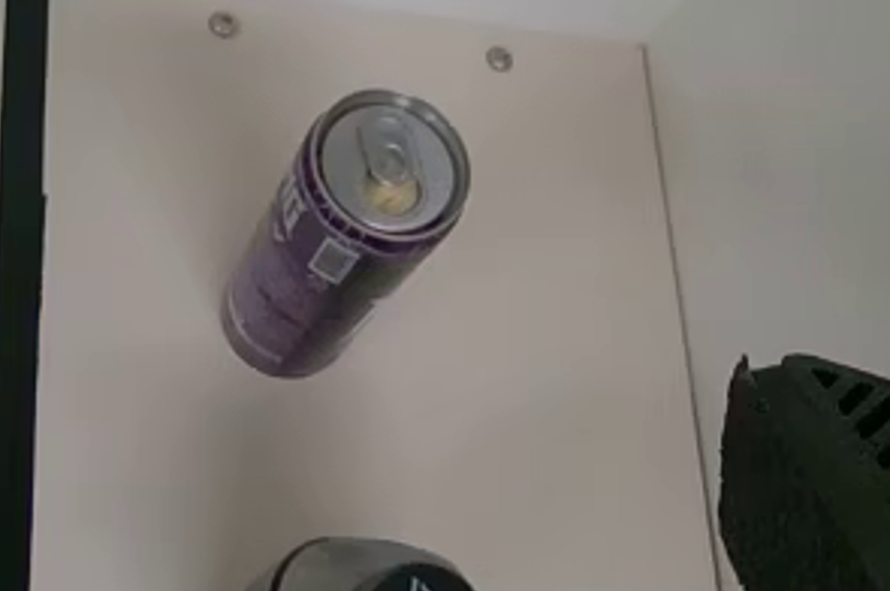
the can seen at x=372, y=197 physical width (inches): 2.0
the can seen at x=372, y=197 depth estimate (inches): 15.0
